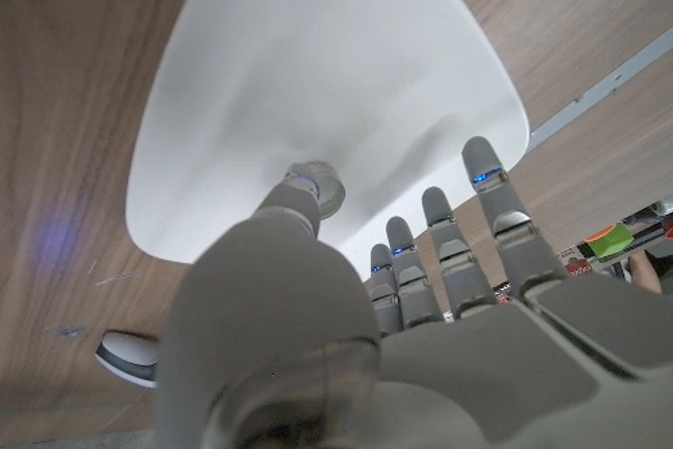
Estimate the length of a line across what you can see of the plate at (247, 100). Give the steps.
Physical size ≈ 21.9 cm
Opposite edges: (138, 134), (529, 134)
Size in pixels = 529 - 138 = 391 px
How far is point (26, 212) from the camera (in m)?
0.18
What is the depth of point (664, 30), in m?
0.18
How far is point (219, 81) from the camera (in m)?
0.13
